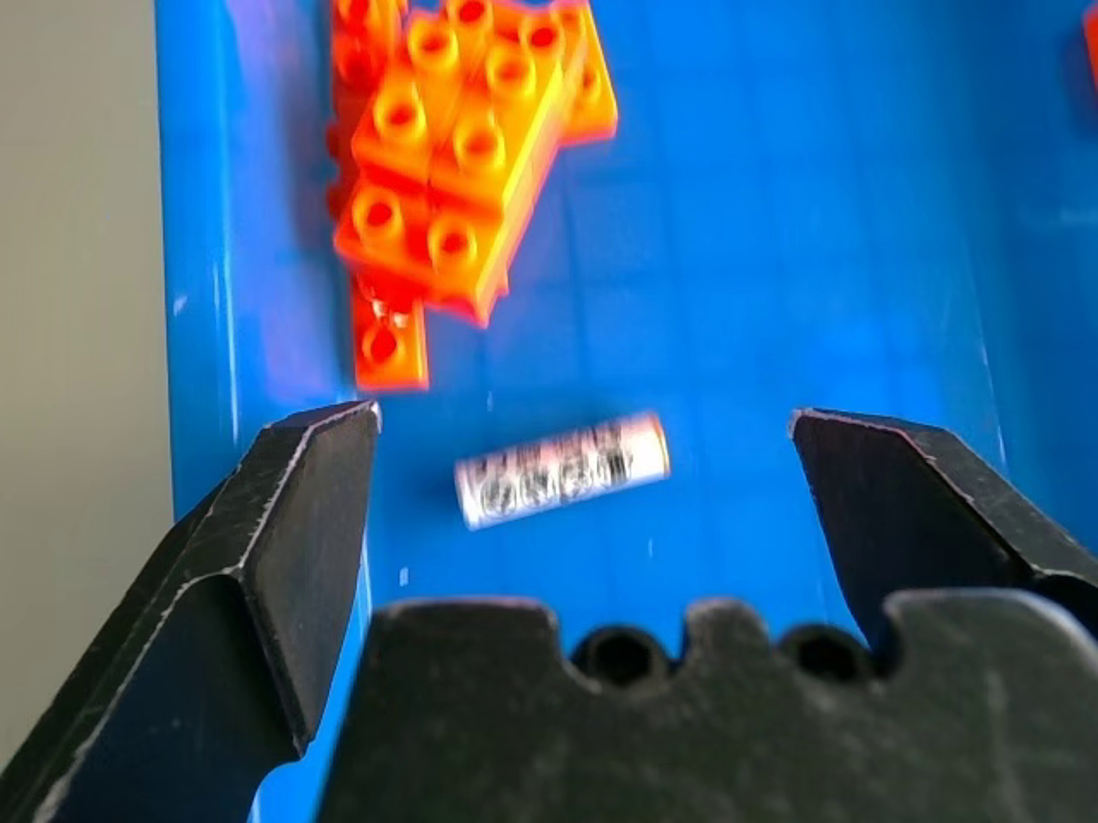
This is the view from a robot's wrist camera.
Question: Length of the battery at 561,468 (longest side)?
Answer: 0.046 m, roughly.

